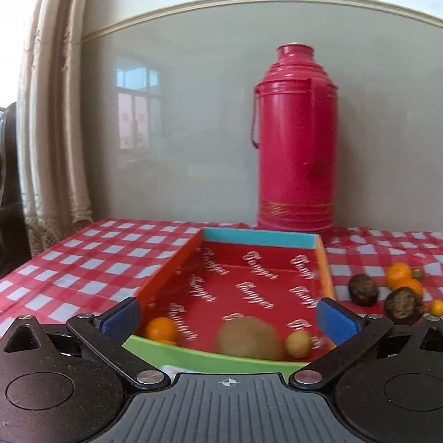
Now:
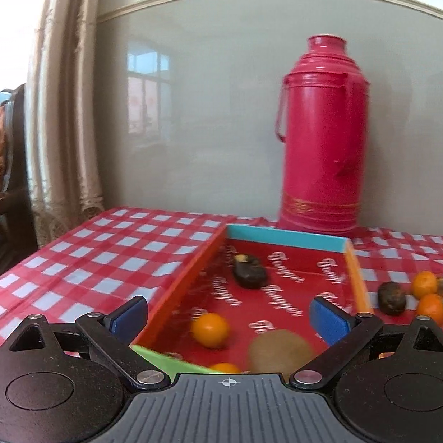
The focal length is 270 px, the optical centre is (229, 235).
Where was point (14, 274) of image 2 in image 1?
[8, 281]
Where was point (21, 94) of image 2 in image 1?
[13, 112]
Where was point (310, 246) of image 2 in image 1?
[282, 244]
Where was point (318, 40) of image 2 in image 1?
[286, 49]
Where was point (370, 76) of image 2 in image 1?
[339, 80]
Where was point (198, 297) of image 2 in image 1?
[176, 295]
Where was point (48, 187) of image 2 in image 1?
[40, 201]
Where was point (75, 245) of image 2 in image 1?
[64, 253]
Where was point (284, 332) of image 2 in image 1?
[246, 318]
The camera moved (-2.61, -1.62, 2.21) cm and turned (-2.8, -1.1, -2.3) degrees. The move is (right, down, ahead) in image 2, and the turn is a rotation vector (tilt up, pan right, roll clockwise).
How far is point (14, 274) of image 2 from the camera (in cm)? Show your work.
In image 1: (8, 281)
Lens distortion: too large to triangulate
Estimated depth ≈ 31.1 cm
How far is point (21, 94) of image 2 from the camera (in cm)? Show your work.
In image 1: (13, 112)
Lens distortion: too large to triangulate
Estimated depth ≈ 50.0 cm
